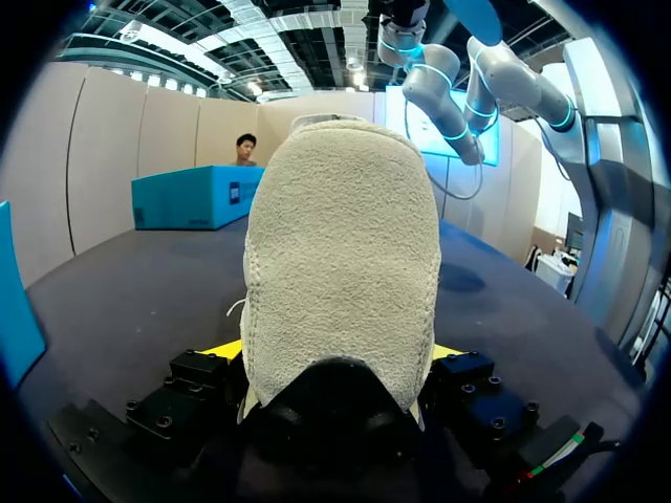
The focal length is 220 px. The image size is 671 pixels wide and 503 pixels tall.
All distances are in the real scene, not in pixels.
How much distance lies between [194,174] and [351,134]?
1.502 ft

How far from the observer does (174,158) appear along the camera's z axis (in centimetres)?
165.3

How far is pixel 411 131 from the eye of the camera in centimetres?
162.8

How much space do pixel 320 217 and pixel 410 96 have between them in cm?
49.7

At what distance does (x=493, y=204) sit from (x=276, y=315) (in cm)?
267.0

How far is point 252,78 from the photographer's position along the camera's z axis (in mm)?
4320

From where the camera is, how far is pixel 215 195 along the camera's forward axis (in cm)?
40.9

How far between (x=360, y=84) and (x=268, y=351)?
6334 mm

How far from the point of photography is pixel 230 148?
2.19 meters

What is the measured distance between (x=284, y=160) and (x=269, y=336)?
2.13 inches

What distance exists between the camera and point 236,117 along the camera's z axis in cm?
209.0

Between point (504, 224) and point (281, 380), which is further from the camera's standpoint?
point (504, 224)

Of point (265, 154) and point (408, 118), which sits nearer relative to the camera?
point (408, 118)

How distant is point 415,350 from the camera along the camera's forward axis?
0.199 ft

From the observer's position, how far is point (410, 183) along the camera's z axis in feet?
0.21

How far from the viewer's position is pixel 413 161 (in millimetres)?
67

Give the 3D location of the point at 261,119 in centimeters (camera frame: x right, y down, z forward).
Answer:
(-89.2, -170.2, 227.2)

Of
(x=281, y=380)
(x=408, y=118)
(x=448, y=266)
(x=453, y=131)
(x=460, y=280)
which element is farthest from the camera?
(x=408, y=118)

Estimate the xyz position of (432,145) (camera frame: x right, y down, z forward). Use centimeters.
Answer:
(85.3, -96.5, 160.1)

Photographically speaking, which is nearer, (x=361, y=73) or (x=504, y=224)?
(x=504, y=224)

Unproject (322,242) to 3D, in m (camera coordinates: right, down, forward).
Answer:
(-0.003, -0.004, 0.063)

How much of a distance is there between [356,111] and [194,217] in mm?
2248

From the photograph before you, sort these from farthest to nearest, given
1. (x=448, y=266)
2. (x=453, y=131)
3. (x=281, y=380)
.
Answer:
(x=453, y=131) → (x=448, y=266) → (x=281, y=380)
